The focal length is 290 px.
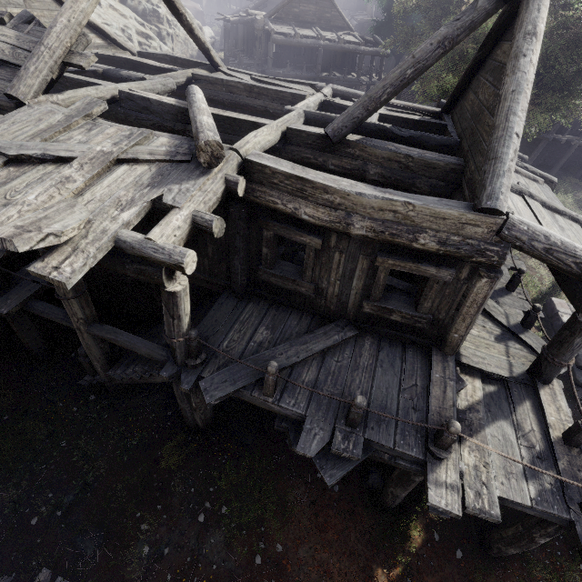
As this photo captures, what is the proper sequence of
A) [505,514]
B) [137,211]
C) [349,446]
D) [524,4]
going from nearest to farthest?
[137,211] → [349,446] → [524,4] → [505,514]

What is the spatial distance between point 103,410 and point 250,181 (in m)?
6.67

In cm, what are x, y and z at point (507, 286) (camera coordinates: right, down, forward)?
(624, -12, 837)

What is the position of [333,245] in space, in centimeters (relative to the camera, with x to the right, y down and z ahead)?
(82, -87, 566)

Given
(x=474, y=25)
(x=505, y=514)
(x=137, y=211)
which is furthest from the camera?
(x=505, y=514)

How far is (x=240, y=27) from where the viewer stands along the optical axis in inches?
1332

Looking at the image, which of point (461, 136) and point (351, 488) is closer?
point (351, 488)

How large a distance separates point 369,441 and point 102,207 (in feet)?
18.3

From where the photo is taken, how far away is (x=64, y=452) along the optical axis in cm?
654

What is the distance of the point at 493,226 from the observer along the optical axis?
4.52 meters

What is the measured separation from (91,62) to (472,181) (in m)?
8.52

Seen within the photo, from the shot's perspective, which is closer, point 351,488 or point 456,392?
point 456,392

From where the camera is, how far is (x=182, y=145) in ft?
17.1

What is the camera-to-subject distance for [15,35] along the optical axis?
6.67m

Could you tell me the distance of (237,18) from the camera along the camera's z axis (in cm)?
2778

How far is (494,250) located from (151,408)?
8.25 metres

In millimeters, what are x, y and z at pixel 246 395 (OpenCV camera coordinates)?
(-812, 1918, 5359)

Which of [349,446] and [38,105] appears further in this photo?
[38,105]

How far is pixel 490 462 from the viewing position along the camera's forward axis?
16.5 feet

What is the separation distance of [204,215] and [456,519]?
8.38 meters

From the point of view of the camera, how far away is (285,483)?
6.76 m

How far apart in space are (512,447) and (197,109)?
857 cm

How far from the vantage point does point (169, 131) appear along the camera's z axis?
25.3 feet
